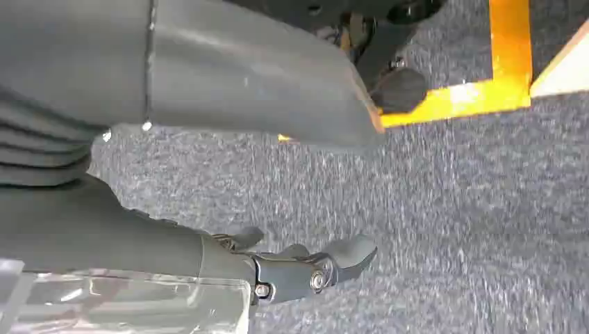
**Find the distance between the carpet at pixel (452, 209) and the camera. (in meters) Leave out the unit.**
0.539

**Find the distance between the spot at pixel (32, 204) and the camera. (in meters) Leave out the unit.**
0.142

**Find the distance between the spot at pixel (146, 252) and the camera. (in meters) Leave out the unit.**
0.183

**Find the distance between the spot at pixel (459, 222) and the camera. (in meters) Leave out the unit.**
0.534

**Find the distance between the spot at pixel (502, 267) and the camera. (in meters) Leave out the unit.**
0.506

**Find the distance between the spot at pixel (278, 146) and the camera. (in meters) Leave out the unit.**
0.685

